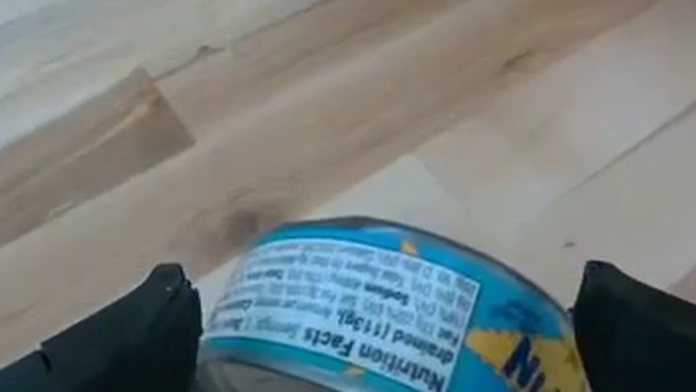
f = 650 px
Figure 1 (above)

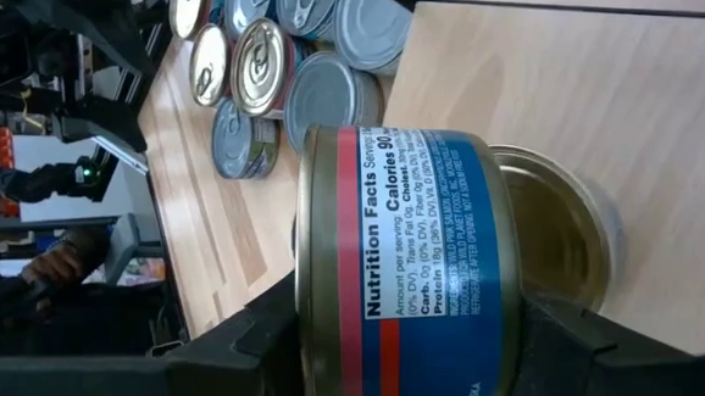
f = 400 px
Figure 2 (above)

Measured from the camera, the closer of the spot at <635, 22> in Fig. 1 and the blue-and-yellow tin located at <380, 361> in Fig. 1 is the blue-and-yellow tin located at <380, 361> in Fig. 1.
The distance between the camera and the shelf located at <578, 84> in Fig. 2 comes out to 7 inches.
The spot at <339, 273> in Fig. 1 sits 4 inches from the camera.
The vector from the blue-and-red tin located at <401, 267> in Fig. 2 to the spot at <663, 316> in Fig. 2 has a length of 5 inches.
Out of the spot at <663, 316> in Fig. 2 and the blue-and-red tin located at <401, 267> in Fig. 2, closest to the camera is the blue-and-red tin located at <401, 267> in Fig. 2.
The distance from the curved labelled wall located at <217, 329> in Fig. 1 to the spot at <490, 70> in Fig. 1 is 7 inches.
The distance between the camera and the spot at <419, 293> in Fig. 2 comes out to 3 inches.
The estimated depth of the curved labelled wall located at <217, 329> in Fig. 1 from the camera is 5 inches.
